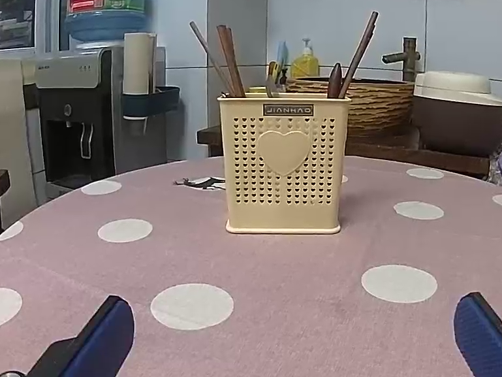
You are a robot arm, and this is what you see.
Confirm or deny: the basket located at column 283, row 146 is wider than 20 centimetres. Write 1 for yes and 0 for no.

0

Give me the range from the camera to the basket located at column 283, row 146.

Estimated at 43.0 centimetres.

